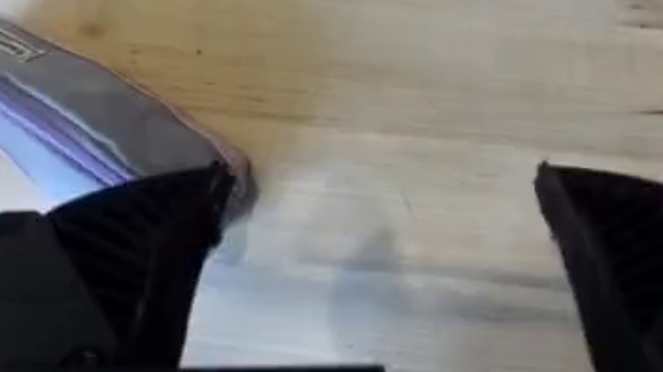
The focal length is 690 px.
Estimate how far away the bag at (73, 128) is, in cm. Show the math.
True size ≈ 7.6 cm
Endpoints: (40, 185), (107, 71)
Size in the image = √((107 − 40)² + (185 − 71)²) = 132 px
Depth = focal length × true size ÷ size in the image = 690 × 7.6 ÷ 132 = 39.7 cm
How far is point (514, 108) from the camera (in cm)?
45.4
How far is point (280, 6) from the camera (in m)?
0.48
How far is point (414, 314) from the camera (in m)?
0.43
